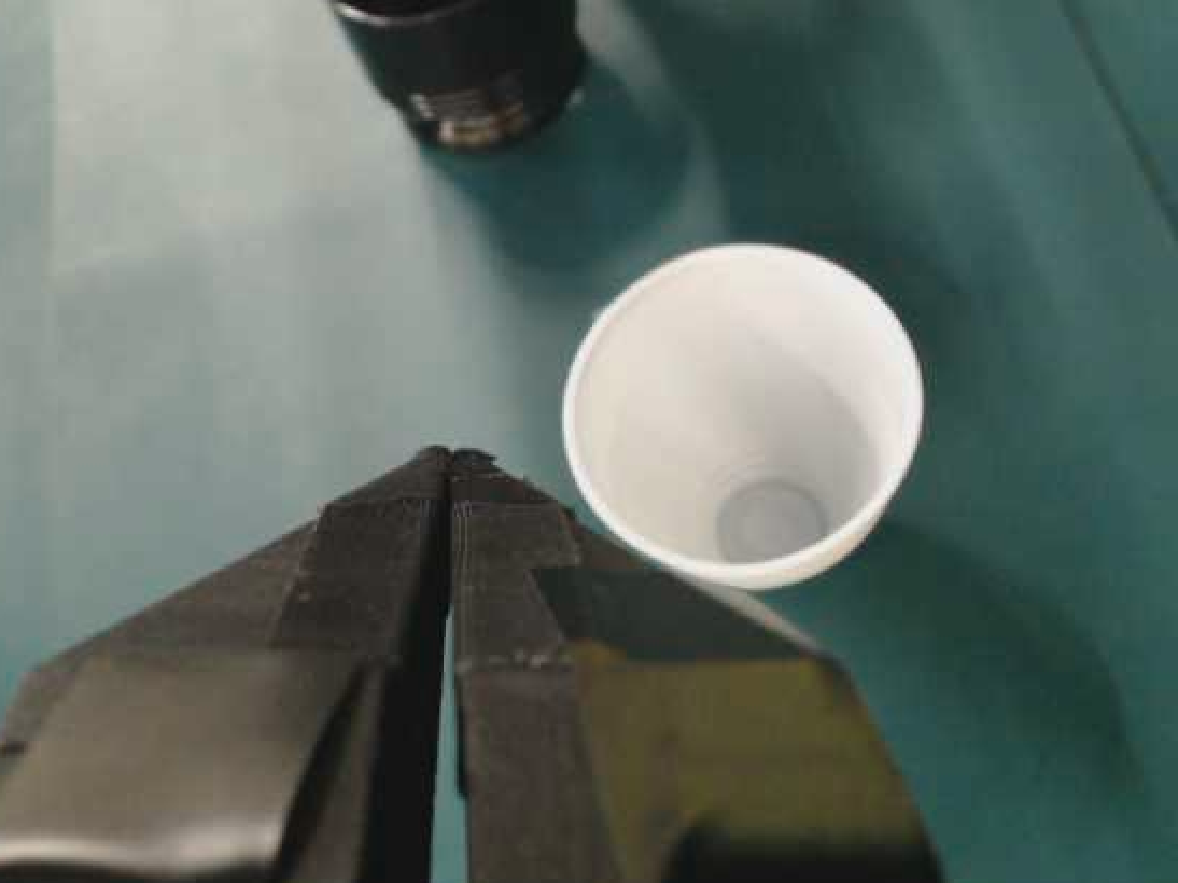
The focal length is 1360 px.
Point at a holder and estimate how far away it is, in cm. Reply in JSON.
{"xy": [451, 16], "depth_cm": 36.1}
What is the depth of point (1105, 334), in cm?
35.0
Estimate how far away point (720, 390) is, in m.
0.35
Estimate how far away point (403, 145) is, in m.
0.44
